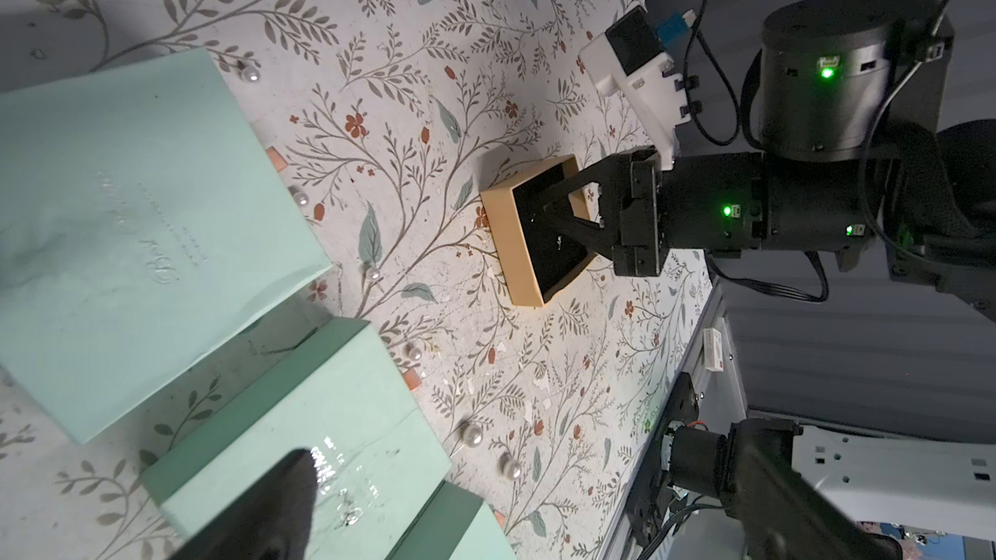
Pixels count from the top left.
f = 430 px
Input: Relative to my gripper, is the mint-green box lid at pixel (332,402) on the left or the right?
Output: left
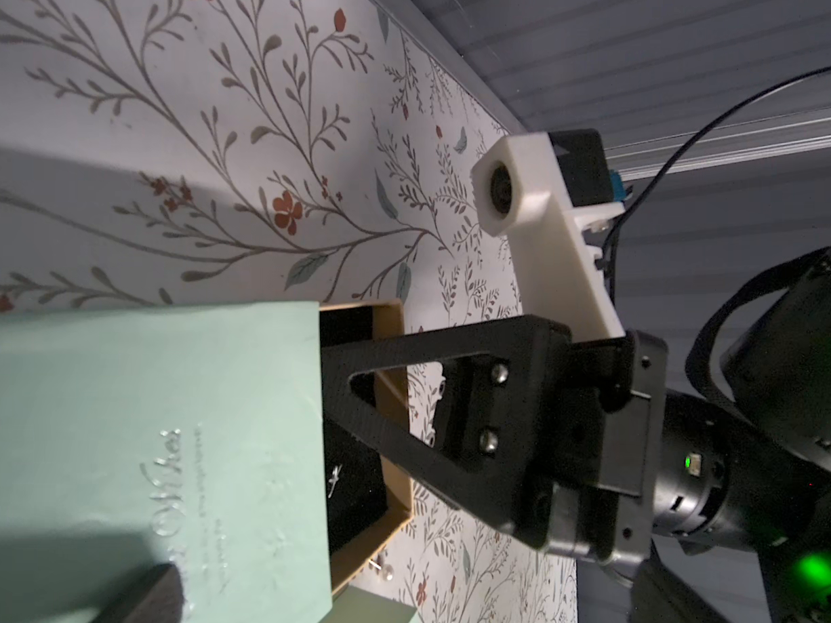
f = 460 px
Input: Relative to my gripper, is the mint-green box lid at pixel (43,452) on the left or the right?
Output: left
